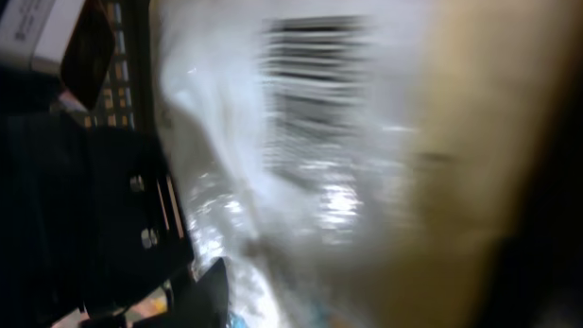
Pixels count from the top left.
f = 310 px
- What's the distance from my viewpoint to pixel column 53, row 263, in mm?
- 87 mm
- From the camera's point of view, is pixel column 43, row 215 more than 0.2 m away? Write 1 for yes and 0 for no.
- 0
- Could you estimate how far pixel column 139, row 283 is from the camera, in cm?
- 10.4 cm
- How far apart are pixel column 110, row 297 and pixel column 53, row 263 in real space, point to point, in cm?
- 2.1 cm
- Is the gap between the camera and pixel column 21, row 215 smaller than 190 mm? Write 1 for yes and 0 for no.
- 1
